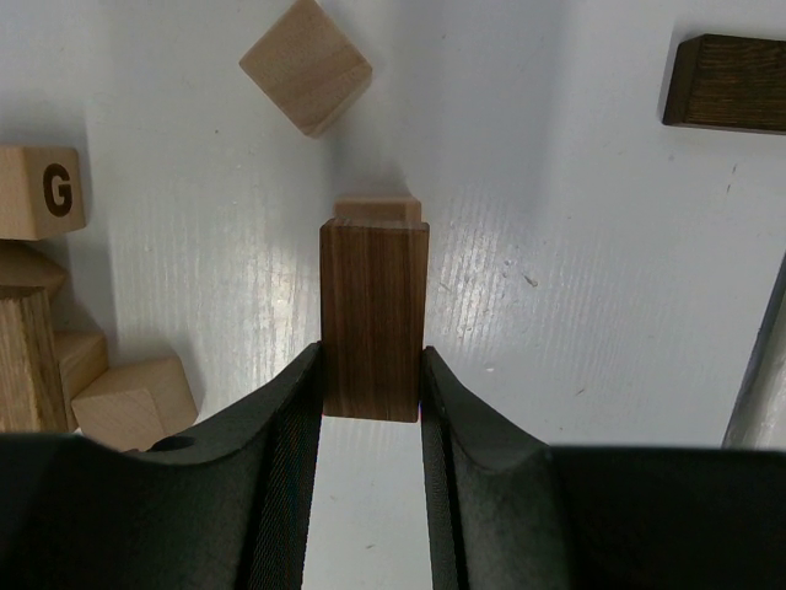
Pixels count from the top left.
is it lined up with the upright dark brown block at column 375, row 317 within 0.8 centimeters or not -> Nope
